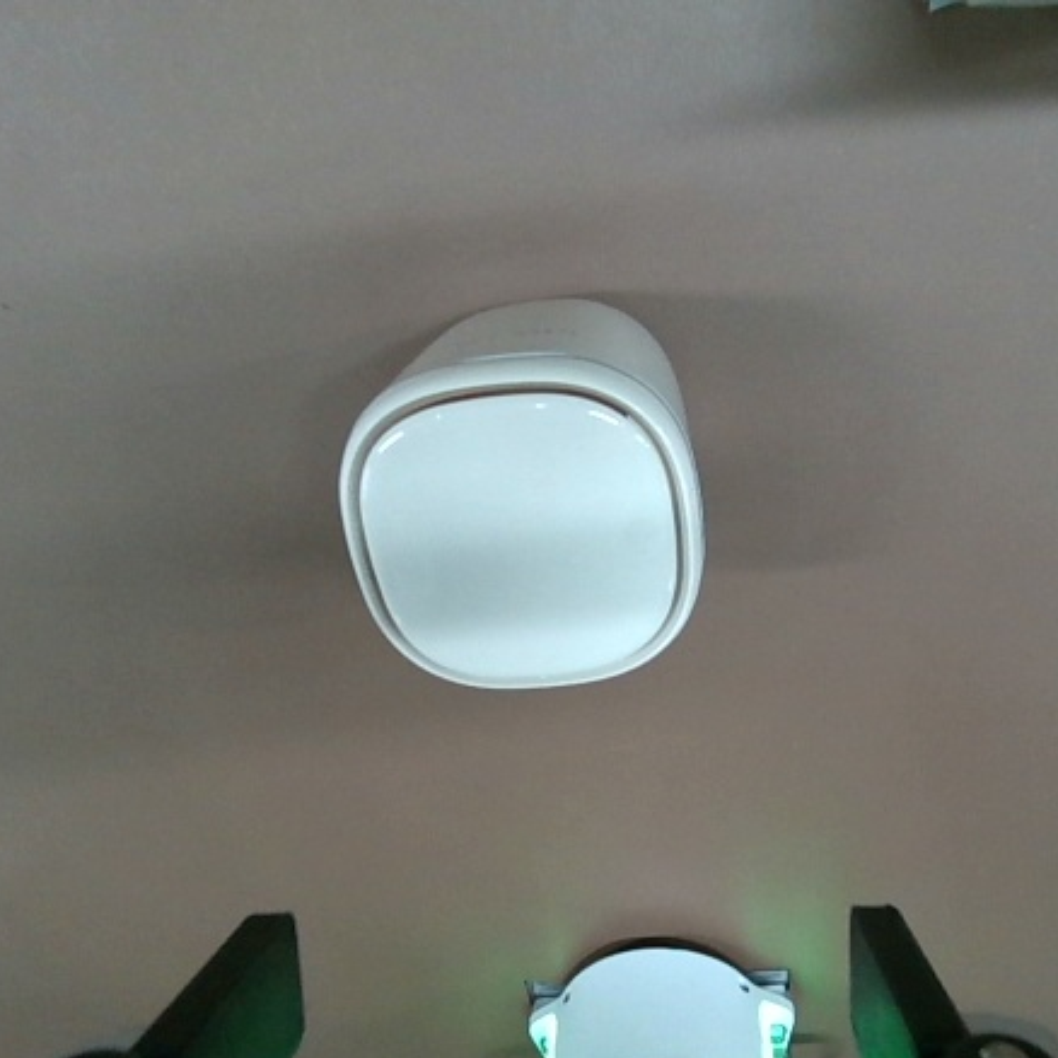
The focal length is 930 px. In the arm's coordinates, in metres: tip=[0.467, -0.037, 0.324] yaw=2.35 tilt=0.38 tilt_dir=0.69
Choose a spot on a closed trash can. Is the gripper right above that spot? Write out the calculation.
Closed trash can: at (525, 496)
Going straight down, the gripper lands at: (635, 461)
Gap right in the picture ≈ -0.039 m
Gap up in the picture ≈ -0.012 m
Picture right, in the arm's axes = (cos(yaw), sin(yaw)) = (cos(2.35), sin(2.35)) = (-0.703, 0.711)
Picture up, in the arm's axes = (-sin(yaw), cos(yaw)) = (-0.711, -0.703)
Move = gap right × picture right + gap up × picture up = -0.039 × (-0.703, 0.711) + (-0.012) × (-0.711, -0.703) = (0.036, -0.019) m
New position = tip + move = (0.467, -0.037) + (0.036, -0.019) = (0.503, -0.056) m
Length of the move = √(0.036² + (-0.019)²) = 0.041 m
Lined up (within 0.02 m)? 0.041 ≥ 0.02, so no
